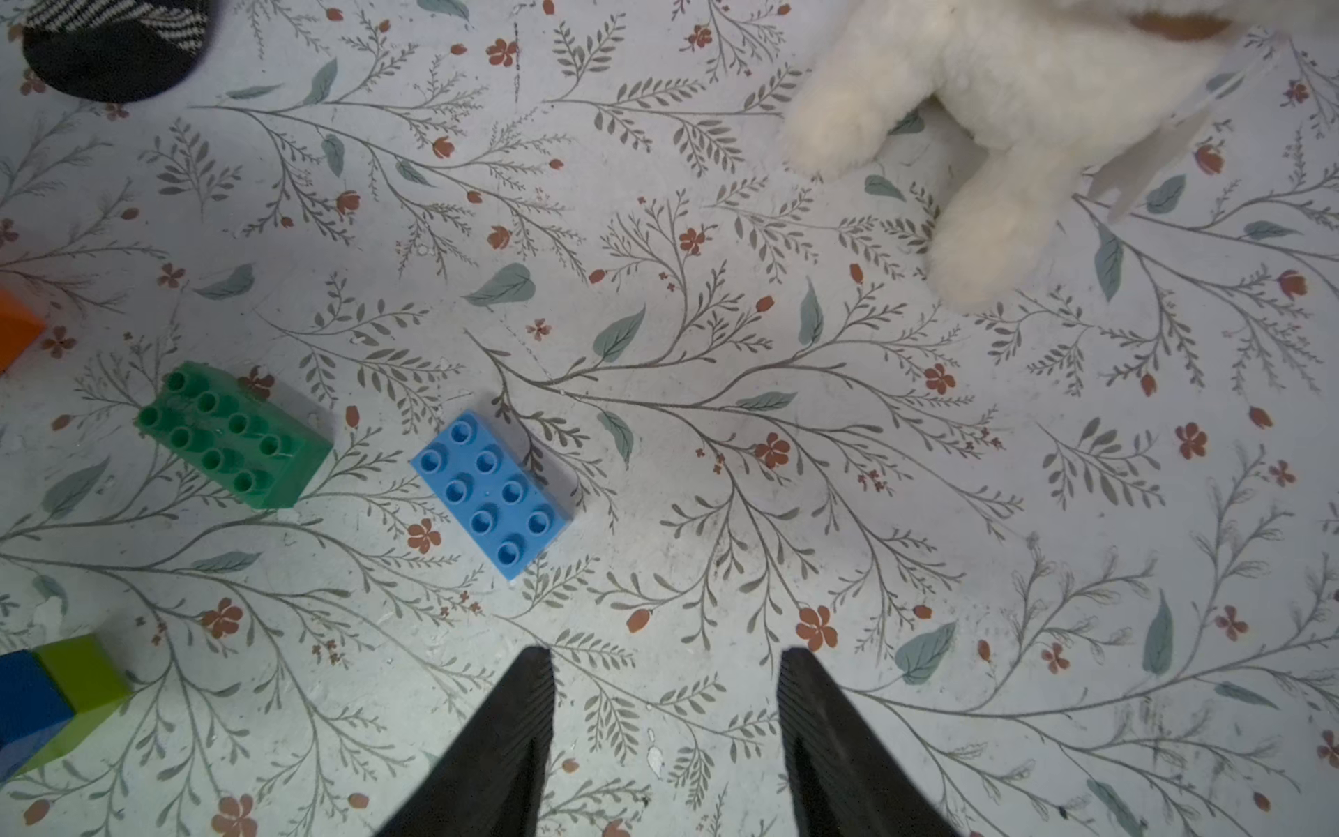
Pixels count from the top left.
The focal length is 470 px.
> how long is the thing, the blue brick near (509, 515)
About 0.064m.
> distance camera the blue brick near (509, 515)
About 0.196m.
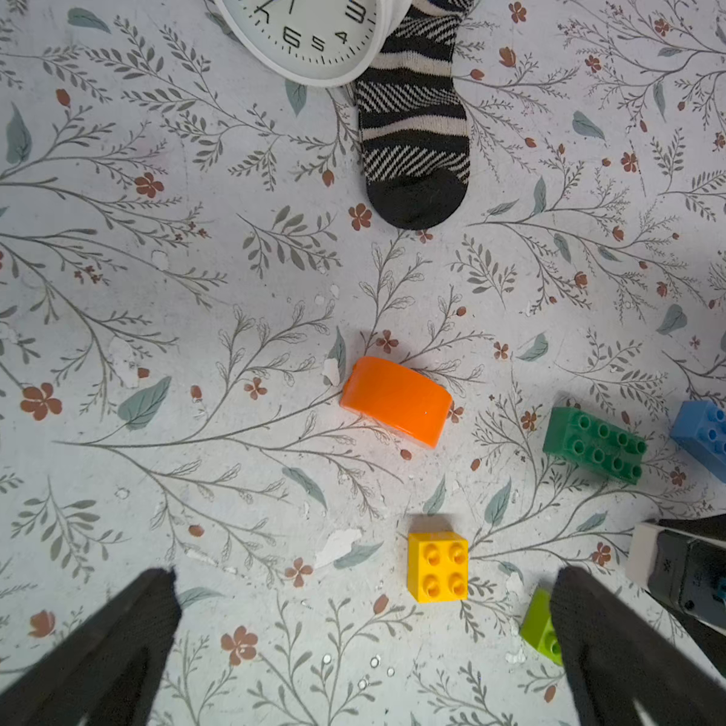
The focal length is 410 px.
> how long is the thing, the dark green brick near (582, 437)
About 0.069m.
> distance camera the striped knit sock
About 0.272m.
